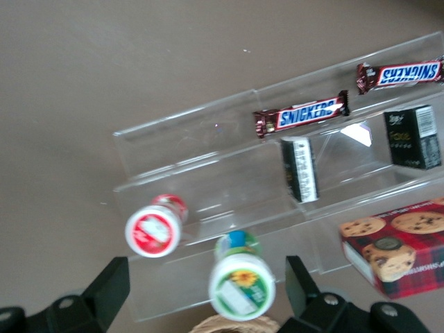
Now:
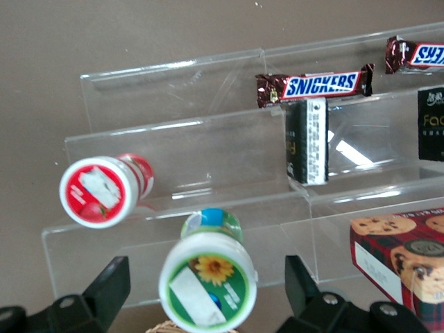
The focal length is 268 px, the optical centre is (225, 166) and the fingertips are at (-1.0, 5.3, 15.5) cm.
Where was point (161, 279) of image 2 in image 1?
[210, 288]
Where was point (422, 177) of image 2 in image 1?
[395, 181]
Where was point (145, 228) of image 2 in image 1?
[188, 250]
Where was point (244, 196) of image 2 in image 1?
[257, 217]
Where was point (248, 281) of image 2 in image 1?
[267, 283]
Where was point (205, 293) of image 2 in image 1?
[240, 294]
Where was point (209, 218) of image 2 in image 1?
[235, 240]
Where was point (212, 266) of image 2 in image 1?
[243, 276]
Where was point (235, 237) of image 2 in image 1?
[255, 253]
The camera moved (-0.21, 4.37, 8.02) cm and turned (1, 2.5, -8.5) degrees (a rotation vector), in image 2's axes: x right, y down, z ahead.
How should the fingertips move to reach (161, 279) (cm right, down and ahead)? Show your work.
In image 1: (210, 288)
Lens distortion: small, but the point shifts too little to triangulate reliably
Estimated depth ≈ 14.6 cm
Right of the camera = (x − centre x) × depth / focal length = (161 − 225) × 14.6 / 268 = -3.5 cm
Down from the camera = (y − centre y) × depth / focal length = (279 − 166) × 14.6 / 268 = 6.2 cm
From the fingertips = (right, down, depth) − fingertips = (-3.5, 6.2, 14.6) − (-1.0, 5.3, 15.5) = (-2.5, 0.9, -0.9) cm
Between the fingers? maybe
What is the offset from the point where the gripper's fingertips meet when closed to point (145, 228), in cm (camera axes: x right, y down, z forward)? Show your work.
In image 1: (188, 250)
Lens distortion: small
Without the rotation = (188, 250) rotated by (-1, -2.5, 8.5) degrees = (163, 248)
Parallax in y = 248 − 228 = 20 px
Pixels from centre = 248 − 166 = 82 px
Depth = (focal length × move down − pixels from centre × move ahead) / parallax = (268 × 4.37 − 82 × 8.02) / 20 = (1171.16 − 657.64) / 20 = 513.52 / 20 = 25.7 cm
Right of the camera = (x − centre x) × depth / focal length = (145 − 225) × 25.7 / 268 = -7.7 cm
Down from the camera = (y − centre y) × depth / focal length = (228 − 166) × 25.7 / 268 = 5.9 cm
From the fingertips = (right, down, depth) − fingertips = (-7.7, 5.9, 25.7) − (-1.0, 5.3, 15.5) = (-6.7, 0.6, 10.2) cm
Between the fingers? no
